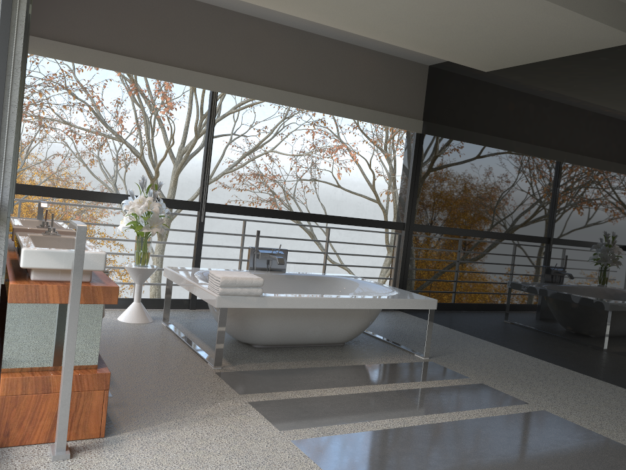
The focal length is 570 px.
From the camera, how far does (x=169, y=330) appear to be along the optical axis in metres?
4.81

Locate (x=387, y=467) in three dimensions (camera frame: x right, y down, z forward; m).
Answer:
(0.35, 1.08, 2.68)

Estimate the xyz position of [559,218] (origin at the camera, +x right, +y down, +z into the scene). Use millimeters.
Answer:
(2229, -149, 5192)

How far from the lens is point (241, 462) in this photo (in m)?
2.57

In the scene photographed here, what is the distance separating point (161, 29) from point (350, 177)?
12.7 ft

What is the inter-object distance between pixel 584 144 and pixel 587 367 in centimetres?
191

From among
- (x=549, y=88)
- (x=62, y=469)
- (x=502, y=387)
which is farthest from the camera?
(x=549, y=88)

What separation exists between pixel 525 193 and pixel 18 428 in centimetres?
469

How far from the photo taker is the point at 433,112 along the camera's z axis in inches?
266

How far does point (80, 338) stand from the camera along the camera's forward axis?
261cm

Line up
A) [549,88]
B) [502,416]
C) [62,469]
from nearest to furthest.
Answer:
[62,469] → [502,416] → [549,88]

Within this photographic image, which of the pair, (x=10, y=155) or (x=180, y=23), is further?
(x=180, y=23)

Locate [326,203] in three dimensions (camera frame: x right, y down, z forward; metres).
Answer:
(0.20, -0.45, 8.15)

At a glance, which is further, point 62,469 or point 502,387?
point 502,387

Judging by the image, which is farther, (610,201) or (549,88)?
(549,88)

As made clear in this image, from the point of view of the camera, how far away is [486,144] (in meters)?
6.01

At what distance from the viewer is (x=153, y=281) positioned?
59.2ft

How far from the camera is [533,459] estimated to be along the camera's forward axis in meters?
2.97

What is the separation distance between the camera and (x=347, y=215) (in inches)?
328

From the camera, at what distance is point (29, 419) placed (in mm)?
2484

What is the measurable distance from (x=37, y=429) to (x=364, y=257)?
254 inches

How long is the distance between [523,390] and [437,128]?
11.2 feet

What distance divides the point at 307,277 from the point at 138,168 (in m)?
2.75
